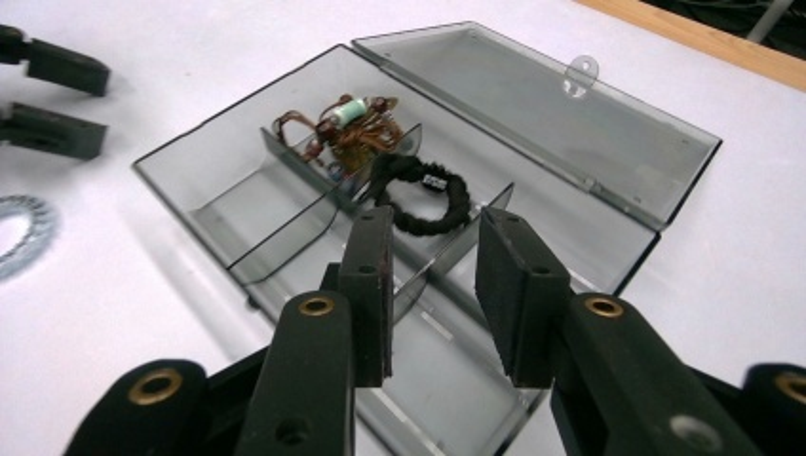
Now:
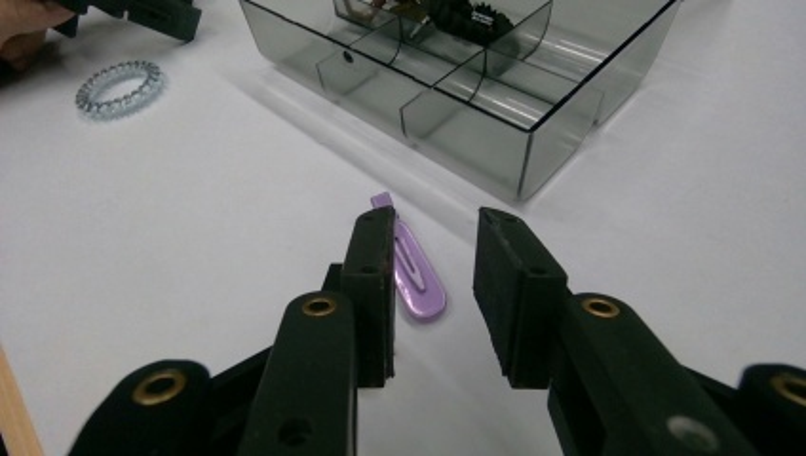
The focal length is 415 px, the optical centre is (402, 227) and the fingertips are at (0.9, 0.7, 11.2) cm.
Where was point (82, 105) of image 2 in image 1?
out of view
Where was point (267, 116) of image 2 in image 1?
[172, 302]
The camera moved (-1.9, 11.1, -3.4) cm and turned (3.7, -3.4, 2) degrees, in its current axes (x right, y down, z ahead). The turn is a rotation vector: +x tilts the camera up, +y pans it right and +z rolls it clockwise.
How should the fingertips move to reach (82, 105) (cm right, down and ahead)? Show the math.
In image 1: out of view, so can't triangulate
Depth by eye: about 24.1 cm
Right of the camera: about -18.8 cm
Down from the camera: about -7.2 cm
Offset = (right, down, depth) - fingertips = (-18.8, -7.2, 24.1) - (0.9, 0.7, 11.2) = (-19.7, -7.9, 12.9) cm
Between the fingers? no
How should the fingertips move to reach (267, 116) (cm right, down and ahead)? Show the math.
In image 1: (172, 302)
Lens distortion: small
Without the rotation = (172, 302) rotated by (-3.7, 3.4, -2) degrees = (203, 335)
Shift in y = 335 - 116 = 219 px
Pixels from centre = 335 - 227 = 108 px
Depth = (focal length * move down - pixels from centre * move ahead) / shift = (415 * 11.1 - 108 * (-3.4)) / 219 = (4606.5 - (-367.2)) / 219 = 4973.7 / 219 = 22.7 cm
Right of the camera = (x - centre x) * depth / focal length = (267 - 402) * 22.7 / 415 = -7.4 cm
Down from the camera = (y - centre y) * depth / focal length = (116 - 227) * 22.7 / 415 = -6.1 cm
Offset = (right, down, depth) - fingertips = (-7.4, -6.1, 22.7) - (0.9, 0.7, 11.2) = (-8.3, -6.8, 11.5) cm
Between the fingers? no
